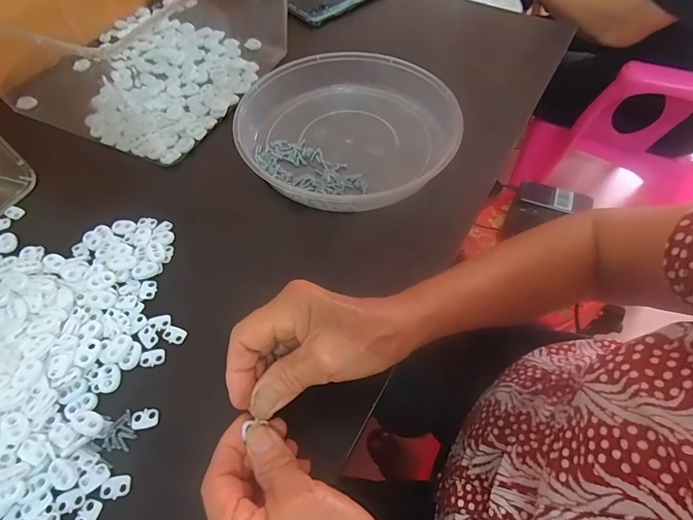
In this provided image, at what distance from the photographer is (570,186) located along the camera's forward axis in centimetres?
139.8

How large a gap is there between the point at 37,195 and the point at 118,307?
186 millimetres

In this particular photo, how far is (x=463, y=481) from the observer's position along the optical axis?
34.8 centimetres

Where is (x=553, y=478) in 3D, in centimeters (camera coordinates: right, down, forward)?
(13.2, 13.9, 26.2)

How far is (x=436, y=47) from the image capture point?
2.425 feet

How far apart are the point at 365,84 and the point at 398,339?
375mm

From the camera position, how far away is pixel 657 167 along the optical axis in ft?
3.195

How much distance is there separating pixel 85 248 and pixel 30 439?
0.559ft

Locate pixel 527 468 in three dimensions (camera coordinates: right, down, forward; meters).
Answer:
(0.133, 0.153, 0.304)

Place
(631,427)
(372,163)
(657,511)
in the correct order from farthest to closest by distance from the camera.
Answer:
(372,163), (631,427), (657,511)

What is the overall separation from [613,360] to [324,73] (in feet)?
1.408

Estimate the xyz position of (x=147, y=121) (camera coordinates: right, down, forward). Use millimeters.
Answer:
(-232, -161, 481)

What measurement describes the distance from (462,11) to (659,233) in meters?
0.528

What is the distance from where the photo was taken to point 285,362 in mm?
250

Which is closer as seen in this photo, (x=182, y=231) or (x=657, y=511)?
(x=657, y=511)

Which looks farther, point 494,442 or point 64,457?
point 494,442

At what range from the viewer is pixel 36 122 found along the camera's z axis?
494 mm

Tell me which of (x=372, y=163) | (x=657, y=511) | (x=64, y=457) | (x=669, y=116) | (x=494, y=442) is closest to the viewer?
(x=657, y=511)

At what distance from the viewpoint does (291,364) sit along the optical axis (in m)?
0.247

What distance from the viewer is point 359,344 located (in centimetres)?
23.9

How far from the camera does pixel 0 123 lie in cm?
49.6

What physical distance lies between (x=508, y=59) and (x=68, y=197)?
70.1 centimetres
